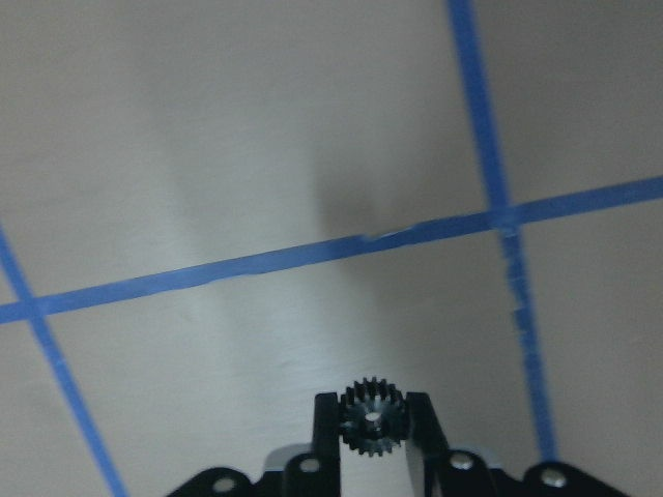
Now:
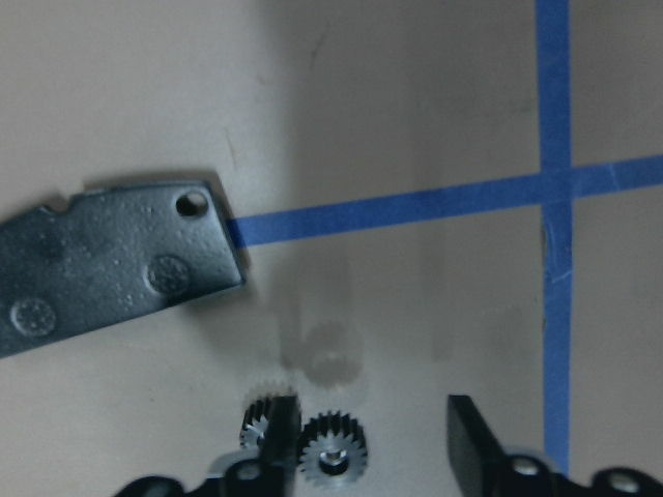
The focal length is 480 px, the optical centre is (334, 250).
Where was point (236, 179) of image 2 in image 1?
out of view
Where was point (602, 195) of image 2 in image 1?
[61, 313]
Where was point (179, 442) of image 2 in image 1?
out of view
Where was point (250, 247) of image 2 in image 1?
out of view
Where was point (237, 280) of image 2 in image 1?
out of view
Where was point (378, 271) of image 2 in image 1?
out of view
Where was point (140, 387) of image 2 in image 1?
out of view
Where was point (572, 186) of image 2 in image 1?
[40, 309]
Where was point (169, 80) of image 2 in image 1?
out of view
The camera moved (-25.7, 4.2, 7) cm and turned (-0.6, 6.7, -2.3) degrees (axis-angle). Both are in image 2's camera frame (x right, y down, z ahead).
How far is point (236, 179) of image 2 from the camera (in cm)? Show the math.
Same point in image 1: out of view, so can't triangulate
Depth by eye: about 15.1 cm
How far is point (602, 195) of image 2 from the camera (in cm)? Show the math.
Same point in image 1: (61, 313)
Lens distortion: small
Without the rotation = (61, 313) rotated by (0.6, -6.7, 2.3) degrees = (-21, 300)
Shift in x = -21 - 602 = -623 px
Pixels from centre = -21 - 334 = -355 px
Depth = (focal length * move right - pixels from centre * move ahead) / shift = (480 * (-25.7) - (-355) * 7) / (-623) = (-12336 - (-2485)) / (-623) = -9851 / (-623) = 15.8 cm
